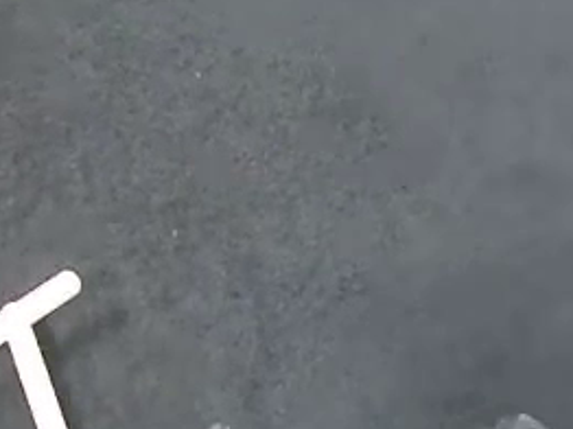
does the single chopstick at (x=49, y=427) sit further than 0.5 m away from the lens
Return a boolean.
False
Tell me how far into the scene the surface at (x=493, y=344) sits, measured from the camera. Give it in m. Just the number.
0.224
Is the surface at (x=504, y=25) further back in the scene than the surface at (x=162, y=421)? Return a boolean.
True
So how far away from us is the surface at (x=567, y=99) in this picture (m)? Just the number.
0.248
